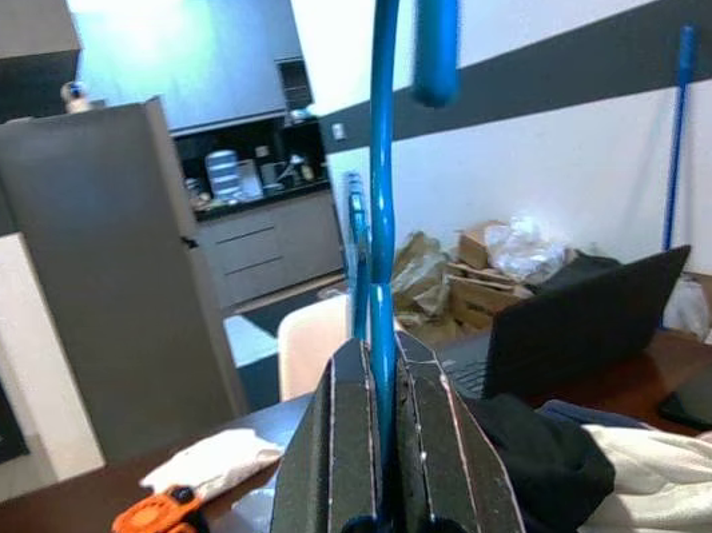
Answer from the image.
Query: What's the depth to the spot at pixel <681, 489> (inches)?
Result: 16.9 in
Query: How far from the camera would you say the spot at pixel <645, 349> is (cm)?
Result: 86.0 cm
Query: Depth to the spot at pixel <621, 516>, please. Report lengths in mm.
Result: 431 mm
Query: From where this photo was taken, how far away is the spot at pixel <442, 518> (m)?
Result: 0.066 m
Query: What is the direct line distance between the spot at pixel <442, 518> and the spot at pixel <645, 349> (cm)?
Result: 91.4 cm
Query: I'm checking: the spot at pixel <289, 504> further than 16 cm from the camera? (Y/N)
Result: N
